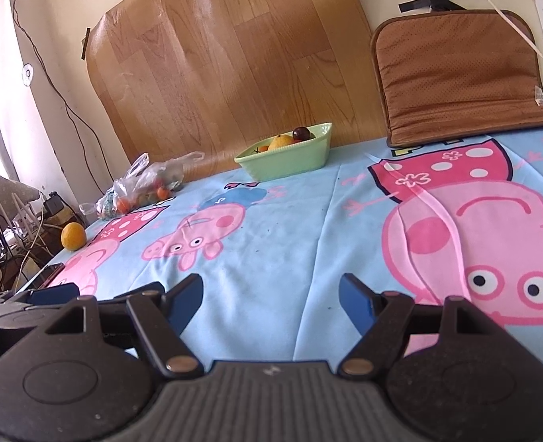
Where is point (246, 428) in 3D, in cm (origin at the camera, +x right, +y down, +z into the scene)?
(-0.4, 3.2, 3.8)

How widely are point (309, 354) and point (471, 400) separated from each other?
14.4 centimetres

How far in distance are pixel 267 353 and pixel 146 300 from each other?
123 mm

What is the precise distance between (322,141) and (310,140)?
26mm

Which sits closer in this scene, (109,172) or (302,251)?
(302,251)

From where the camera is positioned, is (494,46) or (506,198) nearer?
(506,198)

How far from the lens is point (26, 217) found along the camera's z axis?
0.683 m

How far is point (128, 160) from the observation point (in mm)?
818

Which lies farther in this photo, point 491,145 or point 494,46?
point 494,46

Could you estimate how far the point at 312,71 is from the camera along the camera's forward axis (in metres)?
0.536

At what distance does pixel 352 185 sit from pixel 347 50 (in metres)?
0.314

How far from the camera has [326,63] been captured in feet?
1.704

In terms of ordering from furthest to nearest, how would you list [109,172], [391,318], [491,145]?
[109,172] → [491,145] → [391,318]

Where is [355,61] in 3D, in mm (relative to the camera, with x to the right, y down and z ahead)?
(164, -307, 502)

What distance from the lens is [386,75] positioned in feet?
1.602

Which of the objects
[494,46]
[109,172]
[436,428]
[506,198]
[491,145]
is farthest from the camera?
[109,172]

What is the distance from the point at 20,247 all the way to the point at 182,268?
69.4 cm

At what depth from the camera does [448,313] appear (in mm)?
74

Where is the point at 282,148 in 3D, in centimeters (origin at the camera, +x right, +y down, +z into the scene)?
(1.7, -11.1, 44.9)

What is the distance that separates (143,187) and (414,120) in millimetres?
590

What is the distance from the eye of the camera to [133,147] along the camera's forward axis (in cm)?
78.5

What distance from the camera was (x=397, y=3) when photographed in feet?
1.354

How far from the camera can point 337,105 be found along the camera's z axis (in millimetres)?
566
